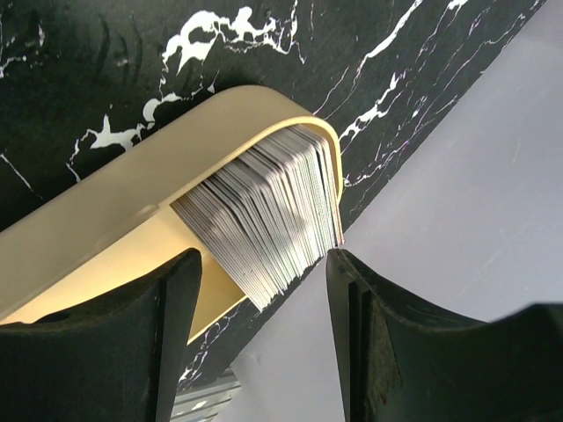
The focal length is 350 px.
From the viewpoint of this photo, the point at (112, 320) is 2.7 in away.
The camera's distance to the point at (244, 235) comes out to 5.3 in.
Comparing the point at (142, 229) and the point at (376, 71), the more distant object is the point at (376, 71).
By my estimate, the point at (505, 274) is 12.3 in from the camera.
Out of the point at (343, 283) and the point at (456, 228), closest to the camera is the point at (343, 283).
